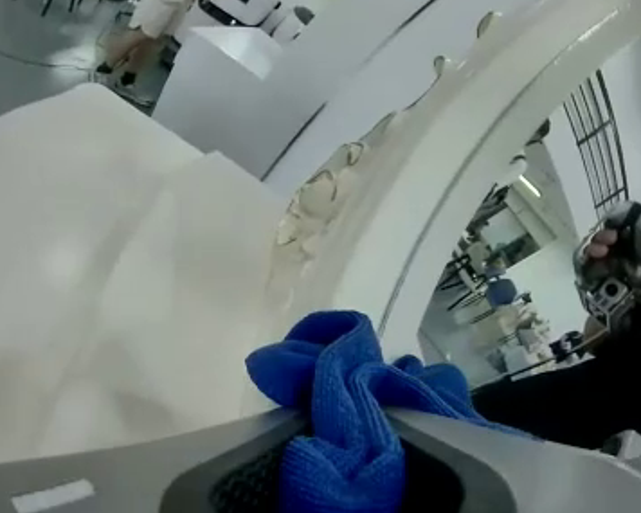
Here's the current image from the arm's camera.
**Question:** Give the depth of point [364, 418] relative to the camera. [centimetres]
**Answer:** 7.6 centimetres

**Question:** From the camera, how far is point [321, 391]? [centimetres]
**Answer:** 8.6 centimetres

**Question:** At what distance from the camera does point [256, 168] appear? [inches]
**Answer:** 45.8 inches

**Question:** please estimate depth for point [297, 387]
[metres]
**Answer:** 0.096 metres

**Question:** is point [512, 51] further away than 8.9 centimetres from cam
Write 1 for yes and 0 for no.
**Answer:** 1

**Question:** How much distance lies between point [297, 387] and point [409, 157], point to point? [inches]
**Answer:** 5.1 inches

